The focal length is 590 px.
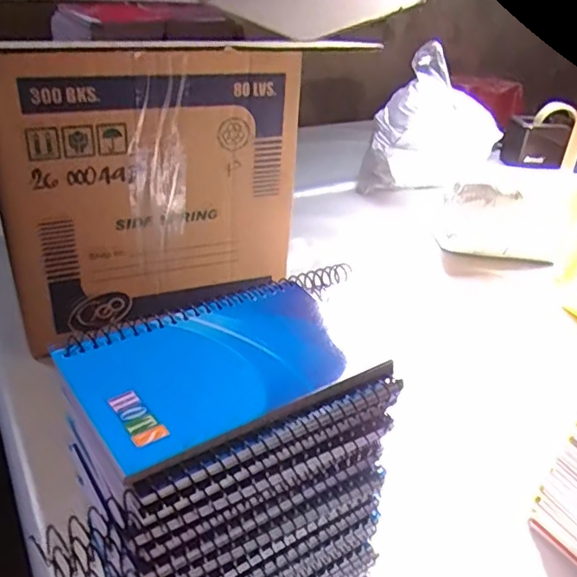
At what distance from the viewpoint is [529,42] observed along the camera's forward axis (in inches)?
60.16

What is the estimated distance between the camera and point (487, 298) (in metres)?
0.76

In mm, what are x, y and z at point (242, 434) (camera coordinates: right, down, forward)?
(-18, 57, 232)

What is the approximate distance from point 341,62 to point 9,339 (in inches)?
38.91

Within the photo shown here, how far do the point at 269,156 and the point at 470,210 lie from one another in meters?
0.33

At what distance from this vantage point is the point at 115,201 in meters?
0.54

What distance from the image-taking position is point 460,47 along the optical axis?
4.891 feet

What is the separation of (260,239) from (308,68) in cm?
72.1

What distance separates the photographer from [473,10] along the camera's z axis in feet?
4.70

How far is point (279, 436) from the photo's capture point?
0.24 m

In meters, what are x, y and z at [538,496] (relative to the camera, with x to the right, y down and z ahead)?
(0.196, 0.163, 0.463)

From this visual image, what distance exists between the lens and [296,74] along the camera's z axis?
0.56 m

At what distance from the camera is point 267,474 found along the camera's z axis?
0.24 metres

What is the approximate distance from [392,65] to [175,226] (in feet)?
3.35

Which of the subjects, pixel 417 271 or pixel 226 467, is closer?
pixel 226 467

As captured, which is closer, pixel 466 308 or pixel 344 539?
pixel 344 539

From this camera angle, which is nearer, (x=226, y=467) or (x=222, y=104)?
(x=226, y=467)

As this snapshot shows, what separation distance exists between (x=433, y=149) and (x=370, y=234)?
23.0cm

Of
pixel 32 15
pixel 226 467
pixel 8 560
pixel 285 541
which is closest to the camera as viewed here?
pixel 226 467

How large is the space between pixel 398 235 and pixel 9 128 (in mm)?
561

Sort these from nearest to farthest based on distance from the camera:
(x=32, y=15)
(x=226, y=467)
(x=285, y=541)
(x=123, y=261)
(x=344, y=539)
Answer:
1. (x=226, y=467)
2. (x=285, y=541)
3. (x=344, y=539)
4. (x=123, y=261)
5. (x=32, y=15)

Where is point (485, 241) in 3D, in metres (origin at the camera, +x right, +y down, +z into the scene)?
(0.266, -0.064, 0.800)

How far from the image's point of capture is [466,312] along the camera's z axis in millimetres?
728
